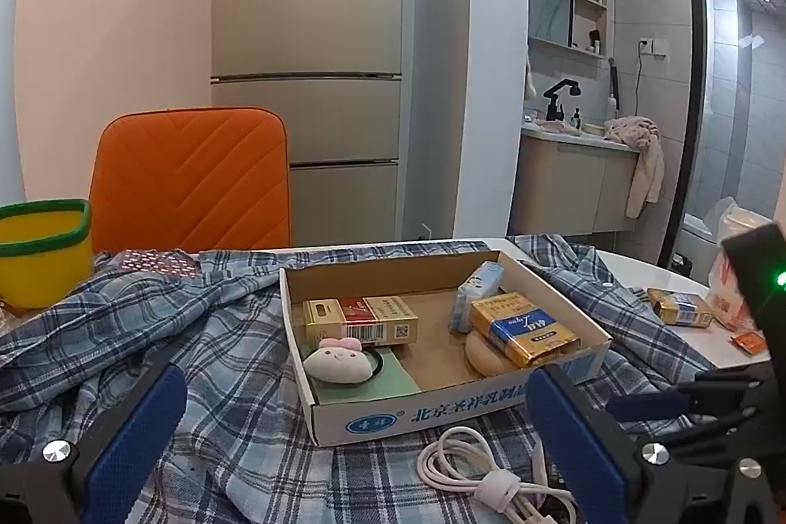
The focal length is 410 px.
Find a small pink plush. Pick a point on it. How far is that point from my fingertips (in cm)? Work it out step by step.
Where the fingertips would meet: at (351, 353), depth ~ 13.1 cm
Small pink plush: at (353, 344), depth ~ 28.3 cm
Ahead = object depth - fingertip depth = 28.3 - 13.1 = 15.2 cm
Right of the fingertips ~ 0.1 cm
Down from the fingertips ~ 3.4 cm
Straight-line distance = sqrt(ahead**2 + right**2 + down**2) = sqrt(15.2**2 + 0.1**2 + 3.4**2) = 15.6 cm
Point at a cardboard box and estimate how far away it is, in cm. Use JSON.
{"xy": [455, 392], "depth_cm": 23.7}
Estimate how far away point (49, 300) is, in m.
0.332
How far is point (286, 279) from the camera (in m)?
0.371
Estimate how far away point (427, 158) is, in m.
1.532
